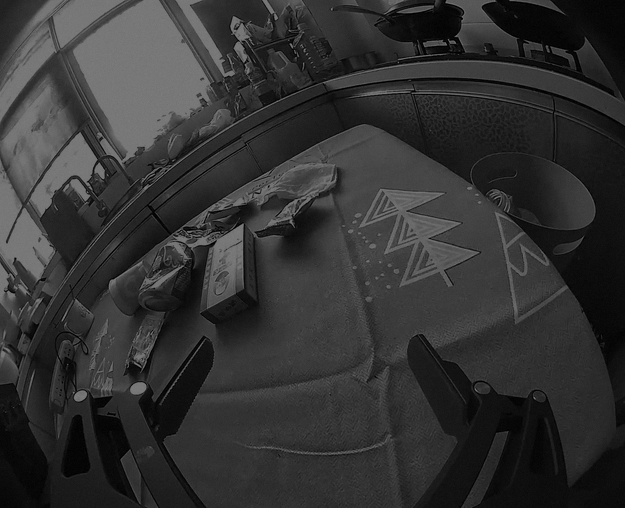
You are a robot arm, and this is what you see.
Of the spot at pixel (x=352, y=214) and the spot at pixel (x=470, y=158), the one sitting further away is the spot at pixel (x=470, y=158).
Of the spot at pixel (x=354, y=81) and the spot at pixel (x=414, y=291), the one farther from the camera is the spot at pixel (x=354, y=81).
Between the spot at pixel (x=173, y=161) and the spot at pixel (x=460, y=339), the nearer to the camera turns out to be the spot at pixel (x=460, y=339).
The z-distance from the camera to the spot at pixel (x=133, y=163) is 90.1 centimeters.
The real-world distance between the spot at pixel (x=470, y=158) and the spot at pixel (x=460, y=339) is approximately 53.9 centimeters.
